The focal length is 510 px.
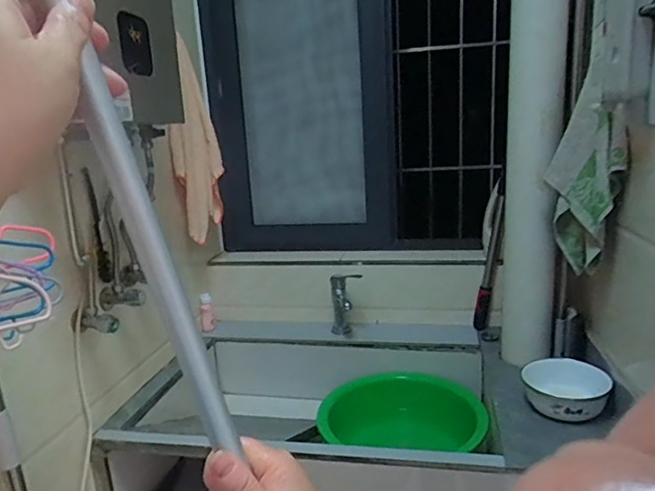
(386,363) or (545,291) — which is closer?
(545,291)

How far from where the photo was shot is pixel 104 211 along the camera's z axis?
3.392 ft

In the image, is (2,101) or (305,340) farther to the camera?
(305,340)

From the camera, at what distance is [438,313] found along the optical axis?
139.5 centimetres

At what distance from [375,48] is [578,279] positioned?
74.8 cm

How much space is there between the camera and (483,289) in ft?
4.287

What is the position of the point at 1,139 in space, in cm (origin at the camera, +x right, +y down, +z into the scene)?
(-14.1, -4.6, 22.2)

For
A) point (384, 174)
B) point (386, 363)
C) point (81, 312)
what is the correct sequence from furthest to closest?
point (384, 174) → point (386, 363) → point (81, 312)

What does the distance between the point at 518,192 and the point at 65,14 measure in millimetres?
936

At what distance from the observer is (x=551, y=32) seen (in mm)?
756

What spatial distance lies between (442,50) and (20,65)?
1514 mm

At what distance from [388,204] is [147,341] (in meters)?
0.771

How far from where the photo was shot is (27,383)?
91.0 centimetres

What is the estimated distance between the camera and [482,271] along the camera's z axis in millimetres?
1331

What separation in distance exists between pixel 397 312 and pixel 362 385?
0.240 m

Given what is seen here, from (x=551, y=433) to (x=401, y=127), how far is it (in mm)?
1181

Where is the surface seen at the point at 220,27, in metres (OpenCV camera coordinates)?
(-0.299, -0.607, 1.421)

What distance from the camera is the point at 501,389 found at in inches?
41.88

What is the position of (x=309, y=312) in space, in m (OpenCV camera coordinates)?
(-0.052, 0.198, 1.499)

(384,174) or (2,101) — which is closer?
(2,101)

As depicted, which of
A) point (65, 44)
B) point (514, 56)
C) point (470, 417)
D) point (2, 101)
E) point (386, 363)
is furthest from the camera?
point (386, 363)

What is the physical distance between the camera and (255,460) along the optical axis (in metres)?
0.357

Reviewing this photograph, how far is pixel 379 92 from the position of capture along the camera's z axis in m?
1.378
